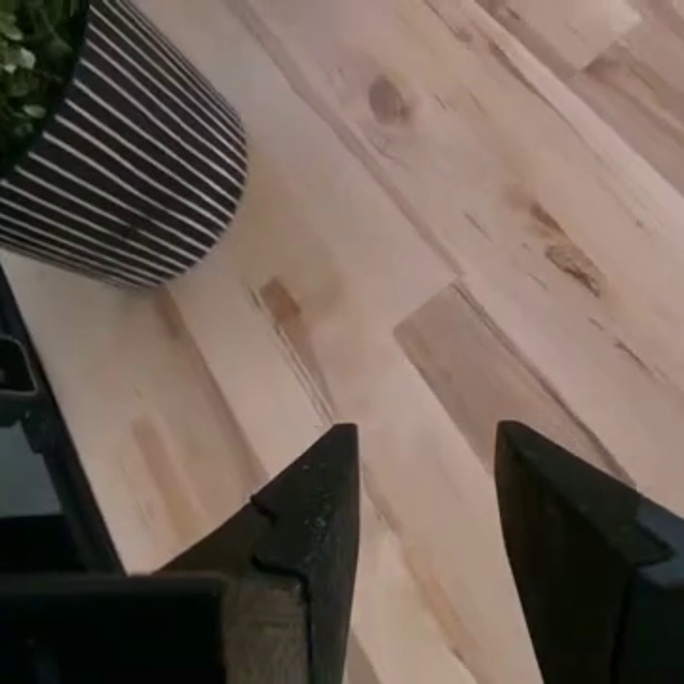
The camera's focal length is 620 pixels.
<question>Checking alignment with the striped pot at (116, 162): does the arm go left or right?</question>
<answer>Left</answer>
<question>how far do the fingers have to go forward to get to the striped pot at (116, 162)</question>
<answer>~0.173 metres</answer>
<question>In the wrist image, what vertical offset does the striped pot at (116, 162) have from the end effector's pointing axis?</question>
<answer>0.037 metres up</answer>
